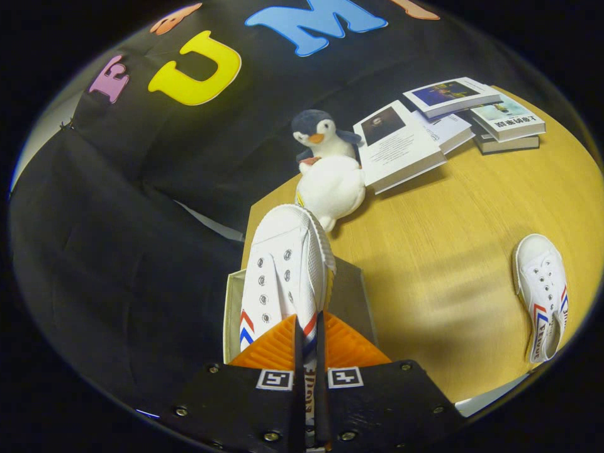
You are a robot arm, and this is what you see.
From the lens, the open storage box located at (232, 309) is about 0.314 m away.
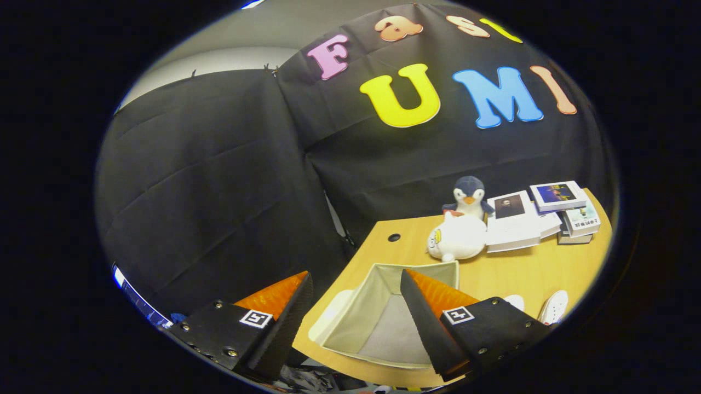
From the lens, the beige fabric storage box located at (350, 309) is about 0.290 m away.
